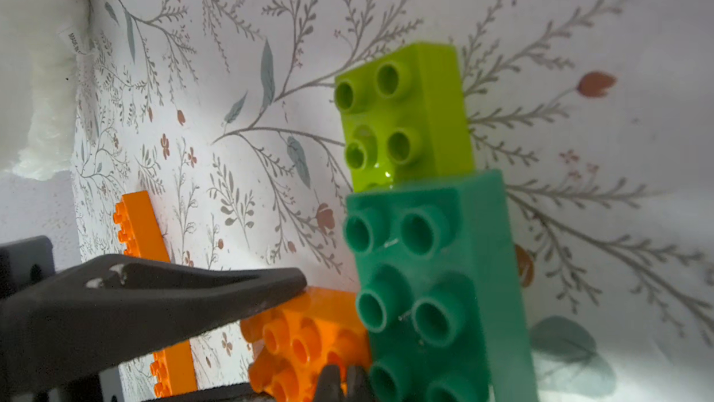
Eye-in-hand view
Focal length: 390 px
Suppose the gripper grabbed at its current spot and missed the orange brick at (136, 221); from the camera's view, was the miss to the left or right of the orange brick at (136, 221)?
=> right
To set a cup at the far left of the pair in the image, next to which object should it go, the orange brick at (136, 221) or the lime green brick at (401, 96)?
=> the orange brick
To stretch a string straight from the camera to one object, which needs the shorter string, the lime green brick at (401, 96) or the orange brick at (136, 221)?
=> the lime green brick
